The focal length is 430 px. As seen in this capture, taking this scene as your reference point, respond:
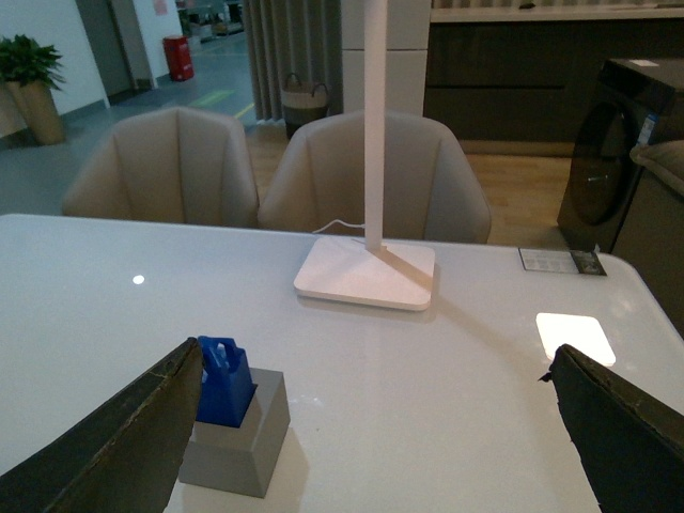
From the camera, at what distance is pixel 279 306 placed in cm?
66.2

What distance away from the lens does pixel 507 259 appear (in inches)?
30.15

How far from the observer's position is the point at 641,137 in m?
1.43

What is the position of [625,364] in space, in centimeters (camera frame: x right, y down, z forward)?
(37.2, 13.6, 55.3)

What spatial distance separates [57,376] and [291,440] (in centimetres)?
32.7

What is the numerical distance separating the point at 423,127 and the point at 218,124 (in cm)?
45.5

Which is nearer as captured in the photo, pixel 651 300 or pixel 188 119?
pixel 651 300

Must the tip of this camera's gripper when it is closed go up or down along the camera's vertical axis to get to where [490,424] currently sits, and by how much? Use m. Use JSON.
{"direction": "down", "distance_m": 0.160}

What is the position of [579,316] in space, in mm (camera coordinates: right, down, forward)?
(355, 83, 633)

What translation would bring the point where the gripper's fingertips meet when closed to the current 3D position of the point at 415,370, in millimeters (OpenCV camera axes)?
(85, 117, 443)

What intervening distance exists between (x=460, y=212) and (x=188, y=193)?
629mm

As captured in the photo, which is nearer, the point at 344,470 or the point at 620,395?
the point at 620,395

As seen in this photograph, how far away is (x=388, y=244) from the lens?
768 mm

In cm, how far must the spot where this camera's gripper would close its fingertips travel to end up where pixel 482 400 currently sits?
45.6

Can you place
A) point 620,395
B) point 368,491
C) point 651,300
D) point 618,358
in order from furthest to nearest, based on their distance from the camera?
point 651,300
point 618,358
point 368,491
point 620,395

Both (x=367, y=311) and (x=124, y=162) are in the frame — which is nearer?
(x=367, y=311)

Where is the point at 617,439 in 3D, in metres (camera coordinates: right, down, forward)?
(0.051, 0.033, 0.079)

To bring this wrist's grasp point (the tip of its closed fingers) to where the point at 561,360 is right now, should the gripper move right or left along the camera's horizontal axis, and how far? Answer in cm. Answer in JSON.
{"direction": "right", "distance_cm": 4.2}

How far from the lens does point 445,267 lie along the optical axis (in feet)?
2.46

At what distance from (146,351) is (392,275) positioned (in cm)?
38.0

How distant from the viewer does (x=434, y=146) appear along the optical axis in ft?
2.85

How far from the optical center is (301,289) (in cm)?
66.6

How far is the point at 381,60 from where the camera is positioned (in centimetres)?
52.9

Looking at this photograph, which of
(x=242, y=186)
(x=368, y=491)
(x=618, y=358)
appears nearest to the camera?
(x=368, y=491)

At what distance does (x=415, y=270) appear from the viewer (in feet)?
2.29

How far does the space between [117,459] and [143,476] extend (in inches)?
0.42

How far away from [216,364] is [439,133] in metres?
0.70
